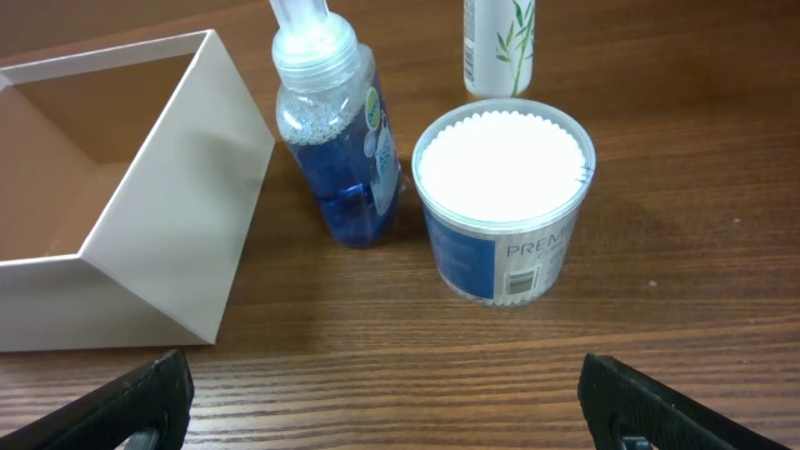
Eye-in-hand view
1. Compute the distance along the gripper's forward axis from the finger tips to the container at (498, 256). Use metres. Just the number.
0.088
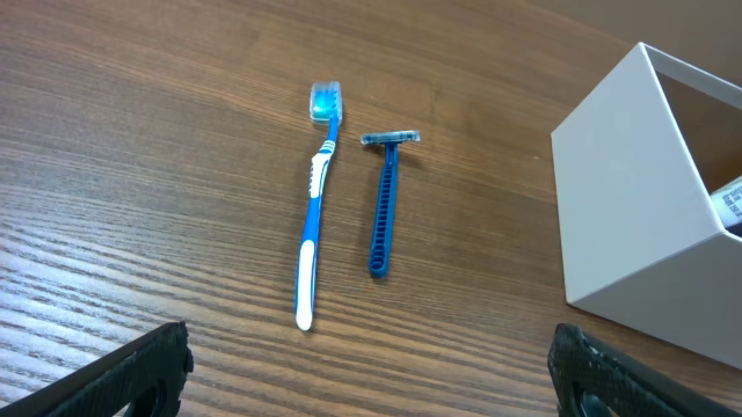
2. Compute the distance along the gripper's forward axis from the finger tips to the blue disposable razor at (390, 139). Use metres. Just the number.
0.200
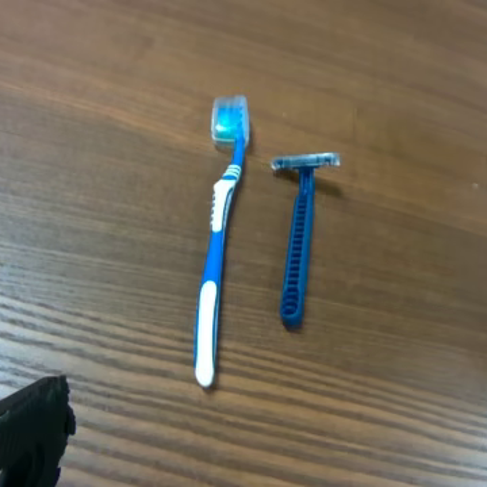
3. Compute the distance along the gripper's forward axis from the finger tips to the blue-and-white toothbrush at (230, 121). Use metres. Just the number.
0.217
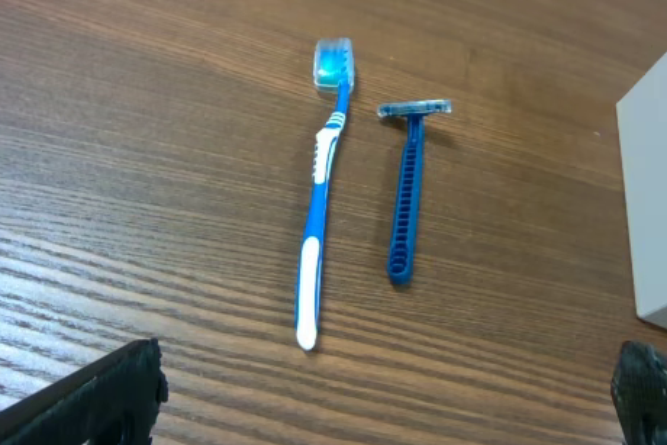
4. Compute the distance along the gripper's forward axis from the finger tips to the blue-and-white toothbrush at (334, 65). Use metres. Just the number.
0.217
